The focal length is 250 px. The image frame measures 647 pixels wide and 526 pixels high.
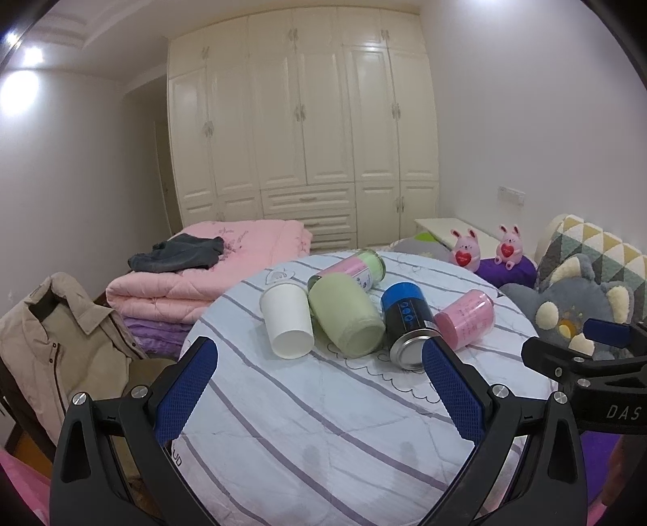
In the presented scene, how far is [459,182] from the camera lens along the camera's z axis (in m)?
1.651

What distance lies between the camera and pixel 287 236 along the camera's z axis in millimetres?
1398

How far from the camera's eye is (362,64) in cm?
157.2

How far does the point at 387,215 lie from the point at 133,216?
116.97 inches

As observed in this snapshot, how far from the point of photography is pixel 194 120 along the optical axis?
1.724 meters

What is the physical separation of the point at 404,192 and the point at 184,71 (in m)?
2.325

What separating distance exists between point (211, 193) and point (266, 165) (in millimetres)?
554

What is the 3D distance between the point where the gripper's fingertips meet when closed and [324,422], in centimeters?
14.2

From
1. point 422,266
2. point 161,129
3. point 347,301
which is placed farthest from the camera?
point 161,129

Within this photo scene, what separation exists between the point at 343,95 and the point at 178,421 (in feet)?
7.238

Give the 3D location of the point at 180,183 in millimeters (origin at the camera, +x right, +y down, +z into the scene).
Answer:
(-1251, -752, 1947)

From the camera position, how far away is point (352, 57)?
1.545 meters

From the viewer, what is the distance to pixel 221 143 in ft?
6.010

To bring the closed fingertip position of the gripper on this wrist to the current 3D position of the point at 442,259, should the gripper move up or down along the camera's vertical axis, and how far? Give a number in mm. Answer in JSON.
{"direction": "up", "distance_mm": 72}

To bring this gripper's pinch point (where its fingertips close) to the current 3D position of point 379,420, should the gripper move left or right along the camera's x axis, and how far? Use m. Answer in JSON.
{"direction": "right", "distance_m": 0.061}

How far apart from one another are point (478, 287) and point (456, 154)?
171.2cm

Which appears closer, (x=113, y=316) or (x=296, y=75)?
(x=113, y=316)

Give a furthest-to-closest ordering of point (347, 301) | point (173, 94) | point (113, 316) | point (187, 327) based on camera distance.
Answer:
point (173, 94) > point (187, 327) > point (113, 316) > point (347, 301)

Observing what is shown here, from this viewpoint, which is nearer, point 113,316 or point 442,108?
point 113,316

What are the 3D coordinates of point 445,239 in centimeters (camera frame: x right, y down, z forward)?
(76.7, -16.3, 136.7)

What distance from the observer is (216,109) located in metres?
1.704

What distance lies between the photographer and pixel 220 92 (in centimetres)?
164.1

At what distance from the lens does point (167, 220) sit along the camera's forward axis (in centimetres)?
331.3

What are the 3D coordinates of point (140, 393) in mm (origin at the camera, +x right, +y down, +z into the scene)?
(-60, 43, 60)

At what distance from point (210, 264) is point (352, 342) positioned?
2.899 feet

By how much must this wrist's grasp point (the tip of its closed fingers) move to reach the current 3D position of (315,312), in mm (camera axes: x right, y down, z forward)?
(-4, 27, 205)

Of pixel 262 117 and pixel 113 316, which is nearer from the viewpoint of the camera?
pixel 113 316
